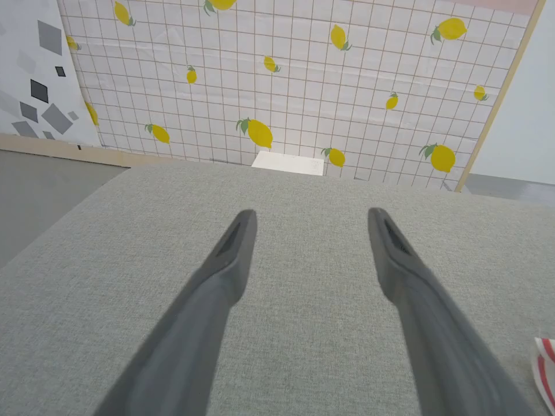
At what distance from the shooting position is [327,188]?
390 mm

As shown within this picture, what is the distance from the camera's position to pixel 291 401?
0.587ft

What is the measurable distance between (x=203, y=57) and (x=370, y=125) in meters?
0.528

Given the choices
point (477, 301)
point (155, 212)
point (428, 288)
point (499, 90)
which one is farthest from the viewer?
point (499, 90)

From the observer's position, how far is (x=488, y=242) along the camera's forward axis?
0.977ft

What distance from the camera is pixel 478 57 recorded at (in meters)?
0.668

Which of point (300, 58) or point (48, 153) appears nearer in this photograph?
point (300, 58)

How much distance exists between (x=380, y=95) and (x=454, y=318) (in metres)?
0.833

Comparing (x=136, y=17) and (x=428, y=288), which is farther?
(x=136, y=17)

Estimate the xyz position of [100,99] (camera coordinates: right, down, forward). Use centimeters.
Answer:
(-58.1, -35.8, 94.1)

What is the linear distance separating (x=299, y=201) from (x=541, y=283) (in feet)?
0.881

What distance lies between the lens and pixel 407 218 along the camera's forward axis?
33.1 cm

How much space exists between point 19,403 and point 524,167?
1404 mm

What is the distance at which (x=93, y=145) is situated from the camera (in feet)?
3.482

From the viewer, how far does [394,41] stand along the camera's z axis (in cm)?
68.6

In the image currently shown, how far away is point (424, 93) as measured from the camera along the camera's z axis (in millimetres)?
746

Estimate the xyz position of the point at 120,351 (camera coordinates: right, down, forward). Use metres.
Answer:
(-0.110, 0.101, 0.205)

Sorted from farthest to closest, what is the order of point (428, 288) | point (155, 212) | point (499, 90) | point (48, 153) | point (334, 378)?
point (48, 153), point (499, 90), point (155, 212), point (334, 378), point (428, 288)

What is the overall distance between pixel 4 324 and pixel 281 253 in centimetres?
22.6

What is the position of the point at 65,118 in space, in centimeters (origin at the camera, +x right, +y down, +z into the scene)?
(-74.6, -31.5, 101.2)

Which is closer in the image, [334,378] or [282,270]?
[334,378]

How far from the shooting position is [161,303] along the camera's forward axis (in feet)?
0.774

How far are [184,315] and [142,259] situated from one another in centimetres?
23.4
